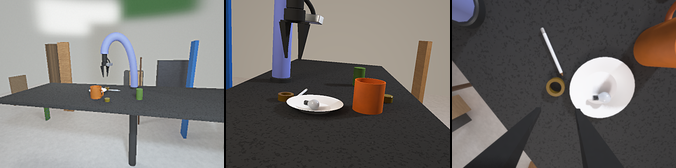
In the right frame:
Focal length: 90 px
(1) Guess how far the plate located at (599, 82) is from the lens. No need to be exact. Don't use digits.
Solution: Twenty-four centimetres.
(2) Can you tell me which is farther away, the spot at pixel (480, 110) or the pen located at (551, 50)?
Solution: The spot at pixel (480, 110).
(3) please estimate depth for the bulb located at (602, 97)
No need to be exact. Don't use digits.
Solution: Twenty-two centimetres.
